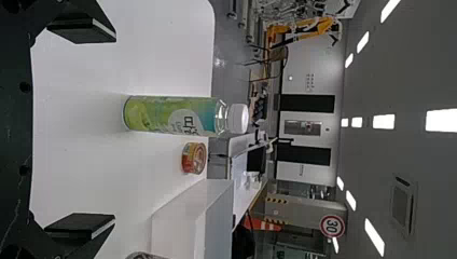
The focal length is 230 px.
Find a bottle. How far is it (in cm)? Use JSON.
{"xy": [172, 114], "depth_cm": 31.5}
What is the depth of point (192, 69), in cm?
54.8
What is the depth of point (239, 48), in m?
3.968
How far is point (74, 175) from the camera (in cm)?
27.2
